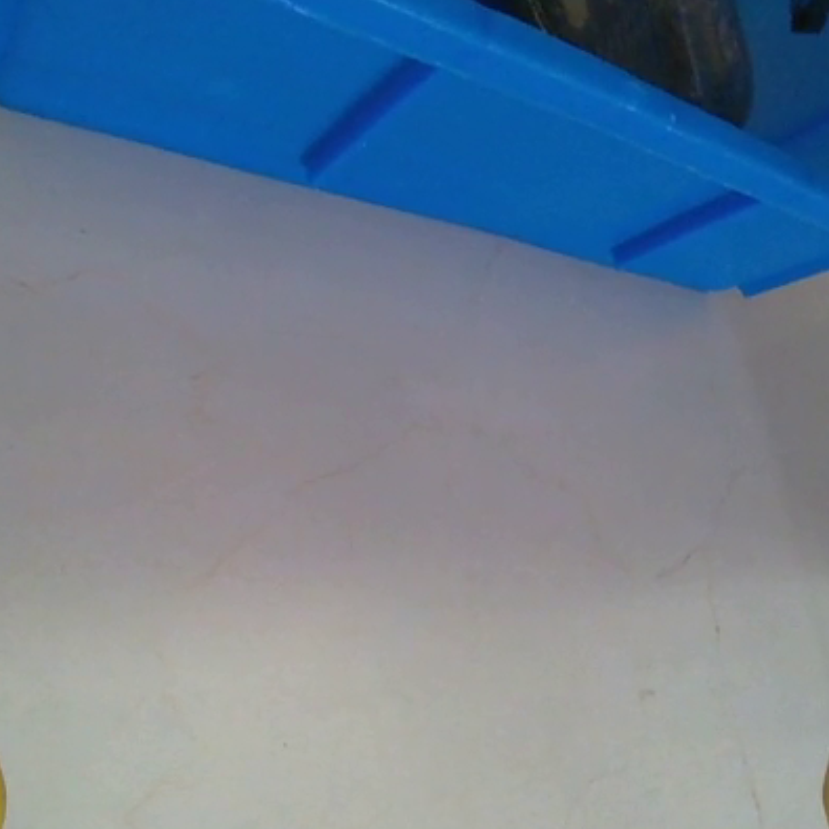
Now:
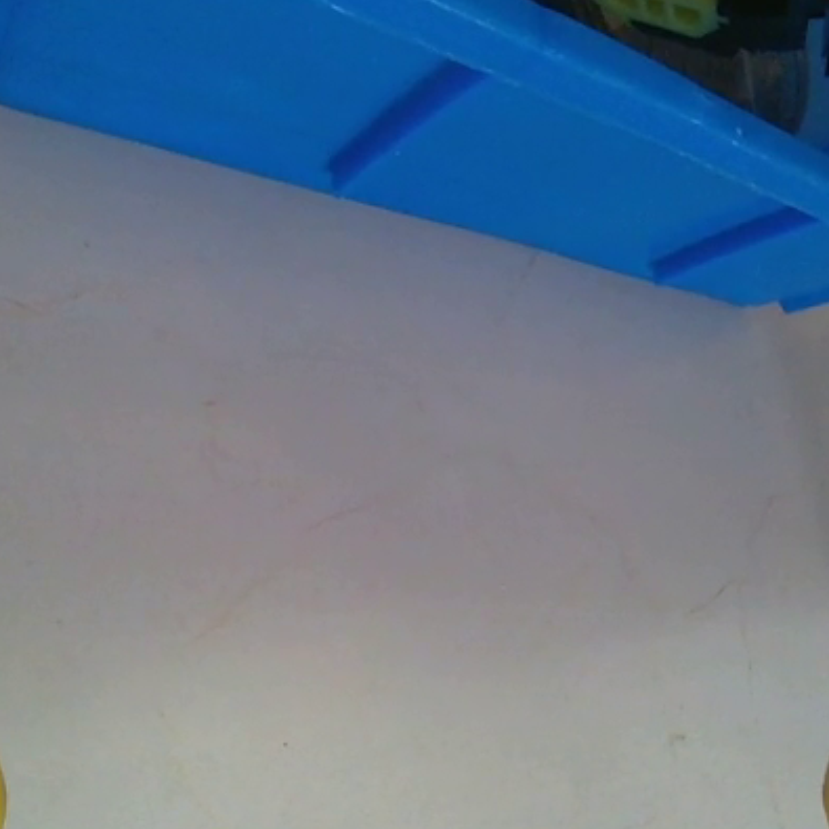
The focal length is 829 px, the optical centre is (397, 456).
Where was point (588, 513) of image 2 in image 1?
[556, 481]
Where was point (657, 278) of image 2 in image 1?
[617, 263]
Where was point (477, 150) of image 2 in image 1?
[437, 140]
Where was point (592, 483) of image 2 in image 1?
[560, 454]
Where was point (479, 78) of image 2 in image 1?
[430, 72]
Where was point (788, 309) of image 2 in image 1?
[747, 293]
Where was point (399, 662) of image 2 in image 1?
[378, 614]
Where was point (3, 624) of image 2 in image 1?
[11, 569]
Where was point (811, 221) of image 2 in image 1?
[753, 203]
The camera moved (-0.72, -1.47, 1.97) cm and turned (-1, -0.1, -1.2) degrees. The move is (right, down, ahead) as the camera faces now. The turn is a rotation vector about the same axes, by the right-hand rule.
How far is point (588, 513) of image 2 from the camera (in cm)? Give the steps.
Match in image 1: (556, 481)
Lens distortion: small
With the camera's turn undone = (556, 481) rotated by (1, 0.1, 1.2) degrees = (557, 470)
Parallax in y = 470 - 513 = -43 px
Pixels from centre = 470 - 456 = 14 px
Depth = (focal length × move down - pixels from centre × move ahead) / parallax = (829 × (-1.47) - 14 × 1.97) / (-43) = (-1218.63 - 27.58) / (-43) = -1246.21 / (-43) = 29.0 cm
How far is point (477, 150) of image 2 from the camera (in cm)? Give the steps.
Match in image 1: (437, 140)
Lens distortion: small
With the camera's turn undone = (437, 140) rotated by (1, 0.1, 1.2) degrees = (446, 124)
Parallax in x = 446 - 477 = -31 px
Pixels from centre = 446 - 397 = 49 px
Depth = (focal length × move right - pixels from centre × move ahead) / parallax = (829 × (-0.72) - 49 × 1.97) / (-31) = (-596.88 - 96.53) / (-31) = -693.41 / (-31) = 22.4 cm
